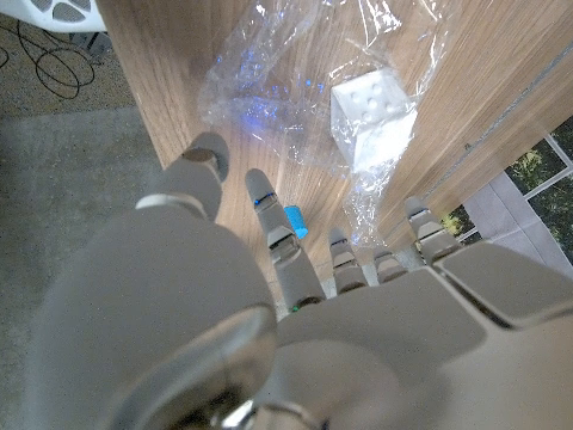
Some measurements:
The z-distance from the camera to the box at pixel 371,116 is 0.203m.
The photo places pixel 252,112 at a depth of 0.221m.
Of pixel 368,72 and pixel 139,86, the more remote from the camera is pixel 368,72.
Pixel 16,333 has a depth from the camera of 0.798m.
